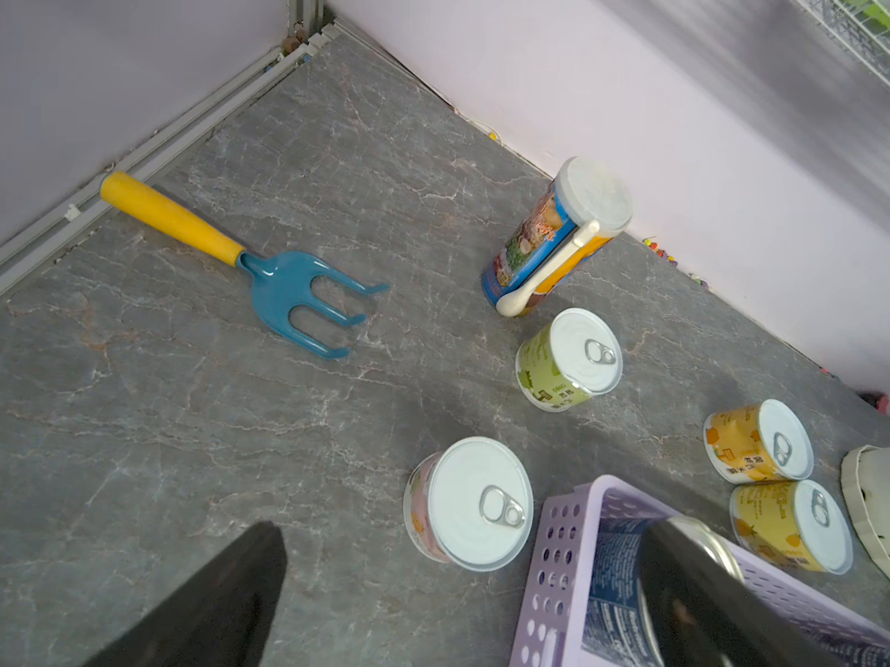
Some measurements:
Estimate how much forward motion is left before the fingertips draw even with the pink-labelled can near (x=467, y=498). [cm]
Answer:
Looks like 10.9 centimetres.
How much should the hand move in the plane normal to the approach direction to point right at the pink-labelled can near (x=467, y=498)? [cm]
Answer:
Move the gripper 0.8 centimetres to the right and 11.5 centimetres down.
